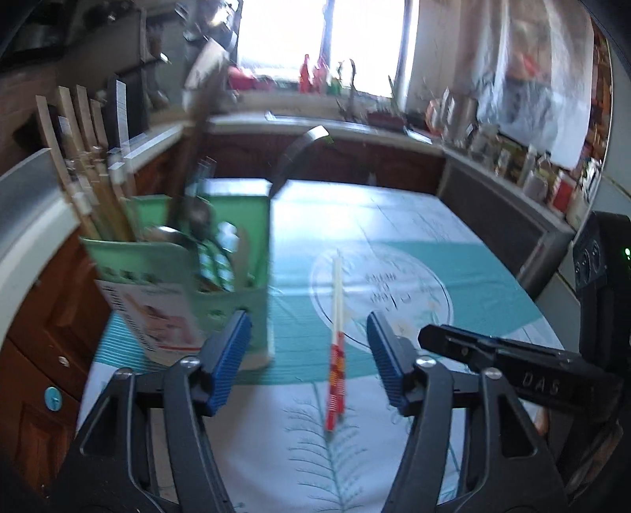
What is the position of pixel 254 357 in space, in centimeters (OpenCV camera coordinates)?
(-4.6, 9.2, 18.9)

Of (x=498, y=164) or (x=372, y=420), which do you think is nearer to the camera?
(x=372, y=420)

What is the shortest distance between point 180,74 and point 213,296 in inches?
42.14

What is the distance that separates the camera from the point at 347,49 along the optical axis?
1153mm

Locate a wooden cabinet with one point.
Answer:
(36,355)

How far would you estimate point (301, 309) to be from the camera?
0.254 meters

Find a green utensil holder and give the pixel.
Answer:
(221, 284)

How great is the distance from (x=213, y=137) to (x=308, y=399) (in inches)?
33.83

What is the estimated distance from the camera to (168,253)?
115 mm

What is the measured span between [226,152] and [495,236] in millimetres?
1041

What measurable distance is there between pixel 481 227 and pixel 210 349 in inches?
39.36

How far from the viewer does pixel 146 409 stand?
56 mm

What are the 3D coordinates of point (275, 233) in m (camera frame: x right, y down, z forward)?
(-0.051, -0.023, 0.368)

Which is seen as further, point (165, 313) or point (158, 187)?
point (158, 187)

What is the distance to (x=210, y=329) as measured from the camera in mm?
157

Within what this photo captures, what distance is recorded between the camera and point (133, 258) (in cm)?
11.4

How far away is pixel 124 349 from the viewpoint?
0.175m

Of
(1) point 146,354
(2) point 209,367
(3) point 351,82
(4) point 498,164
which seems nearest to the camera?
(2) point 209,367

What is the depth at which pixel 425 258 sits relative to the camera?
14.31 inches
